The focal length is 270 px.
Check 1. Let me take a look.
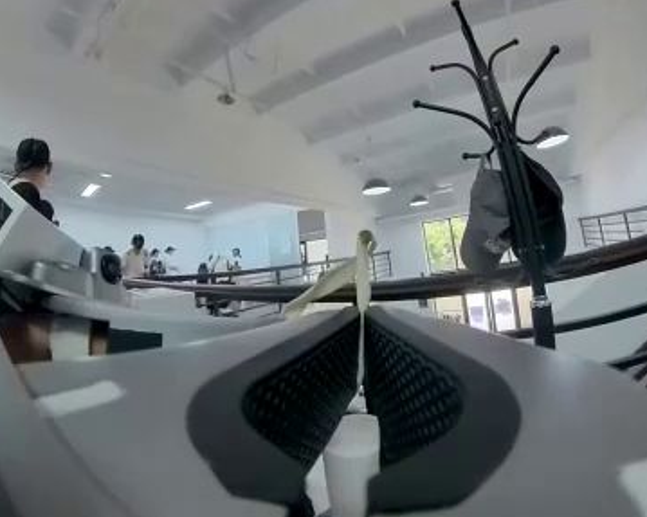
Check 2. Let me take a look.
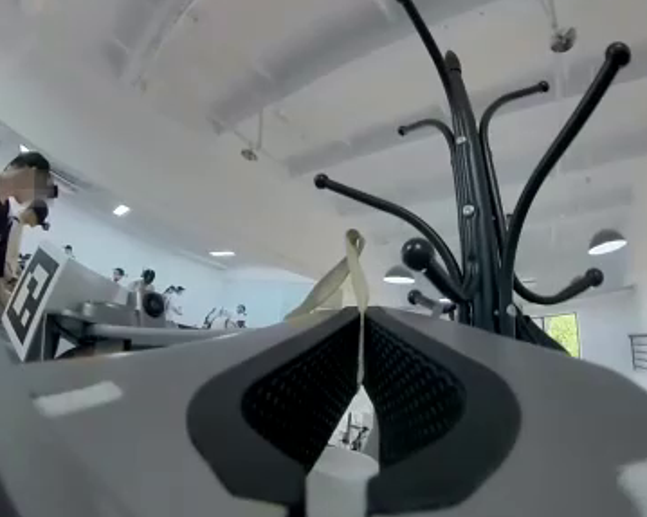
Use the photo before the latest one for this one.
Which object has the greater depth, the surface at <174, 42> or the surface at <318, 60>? the surface at <318, 60>
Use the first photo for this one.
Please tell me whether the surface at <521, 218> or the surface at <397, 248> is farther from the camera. the surface at <397, 248>
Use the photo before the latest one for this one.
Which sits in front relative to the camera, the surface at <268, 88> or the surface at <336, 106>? the surface at <268, 88>
